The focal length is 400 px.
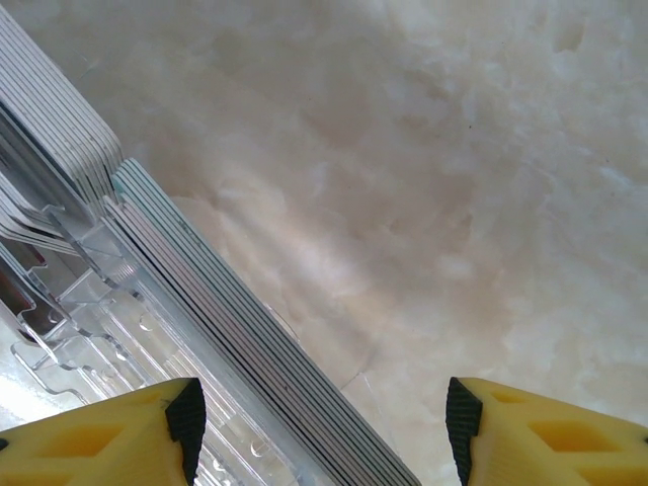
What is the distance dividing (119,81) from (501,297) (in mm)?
215

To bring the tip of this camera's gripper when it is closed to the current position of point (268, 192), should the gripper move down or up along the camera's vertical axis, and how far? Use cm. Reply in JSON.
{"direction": "up", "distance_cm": 6.2}

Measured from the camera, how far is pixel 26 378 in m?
0.19

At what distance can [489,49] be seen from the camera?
0.651 feet

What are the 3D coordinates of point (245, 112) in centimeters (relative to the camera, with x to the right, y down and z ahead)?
(-3.8, -6.6, 19.4)

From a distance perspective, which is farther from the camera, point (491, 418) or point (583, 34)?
point (583, 34)

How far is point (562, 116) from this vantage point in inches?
7.84

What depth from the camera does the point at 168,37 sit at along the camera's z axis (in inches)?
7.59

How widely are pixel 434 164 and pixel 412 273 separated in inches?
2.17

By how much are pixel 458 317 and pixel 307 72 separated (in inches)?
5.57

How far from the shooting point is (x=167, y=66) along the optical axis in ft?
0.63

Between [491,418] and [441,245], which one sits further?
[441,245]

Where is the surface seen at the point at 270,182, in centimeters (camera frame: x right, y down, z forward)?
(-2.6, -3.1, 19.3)

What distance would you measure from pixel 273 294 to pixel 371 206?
64 millimetres

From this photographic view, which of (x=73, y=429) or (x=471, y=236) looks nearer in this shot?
(x=73, y=429)

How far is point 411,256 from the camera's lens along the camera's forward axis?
0.20 m

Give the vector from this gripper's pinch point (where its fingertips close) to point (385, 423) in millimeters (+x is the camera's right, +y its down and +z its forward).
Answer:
(29, 51, 100)

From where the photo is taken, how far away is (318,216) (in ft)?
0.64

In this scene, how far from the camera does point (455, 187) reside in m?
0.20

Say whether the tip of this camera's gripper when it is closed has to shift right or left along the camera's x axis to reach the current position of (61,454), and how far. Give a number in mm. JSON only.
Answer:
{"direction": "left", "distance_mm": 45}

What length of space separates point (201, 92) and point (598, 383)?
0.24 m

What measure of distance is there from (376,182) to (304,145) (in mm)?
40

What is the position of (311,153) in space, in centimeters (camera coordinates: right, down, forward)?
(-0.6, -4.6, 19.4)

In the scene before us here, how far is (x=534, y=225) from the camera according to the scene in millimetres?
198

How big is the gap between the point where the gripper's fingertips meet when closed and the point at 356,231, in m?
0.11
